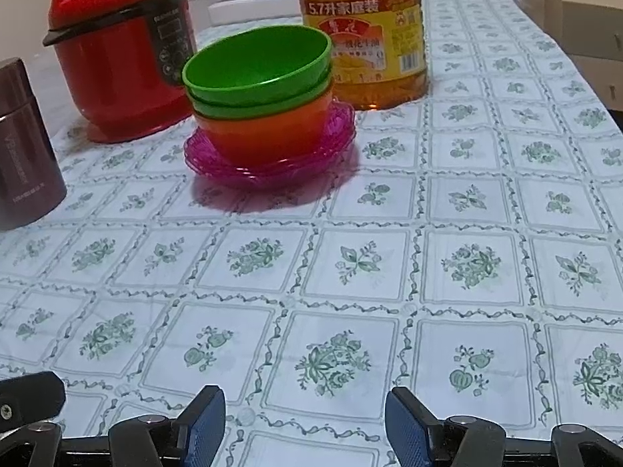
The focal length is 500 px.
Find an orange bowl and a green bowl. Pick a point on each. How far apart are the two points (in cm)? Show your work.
Orange bowl: pixel (289, 134), depth: about 44.6 cm
Green bowl: pixel (263, 65), depth: about 51.2 cm
Difference in the image plane: about 10.6 cm
Depth difference = 51.2 - 44.6 = 6.6 cm
Straight-line distance = sqrt(difference in the image plane^2 + depth difference^2) = sqrt(10.6^2 + 6.6^2) = 12.5 cm
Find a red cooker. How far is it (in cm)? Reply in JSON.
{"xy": [123, 41], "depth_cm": 59.0}
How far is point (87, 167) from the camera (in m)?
0.631
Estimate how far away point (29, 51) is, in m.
1.406
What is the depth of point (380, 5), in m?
0.553
